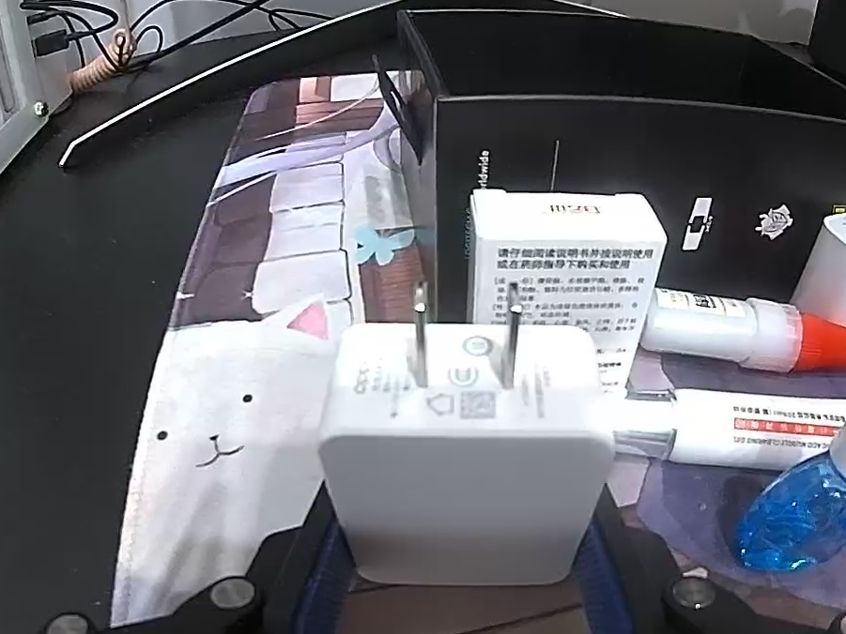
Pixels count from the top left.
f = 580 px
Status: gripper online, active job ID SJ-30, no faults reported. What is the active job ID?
The active job ID is SJ-30.
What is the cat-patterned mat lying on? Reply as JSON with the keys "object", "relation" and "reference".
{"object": "cat-patterned mat", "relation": "on", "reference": "black desk"}
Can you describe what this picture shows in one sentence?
A gripper is at a white two-pronged plug charger above a desk with a cat-patterned mat, a black box, a small white carton, a white tube and a few small bottles.
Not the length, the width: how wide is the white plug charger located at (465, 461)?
around 4.4 cm
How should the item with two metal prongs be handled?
Hold it by its plastic body and avoid pressing on or bending the prongs.
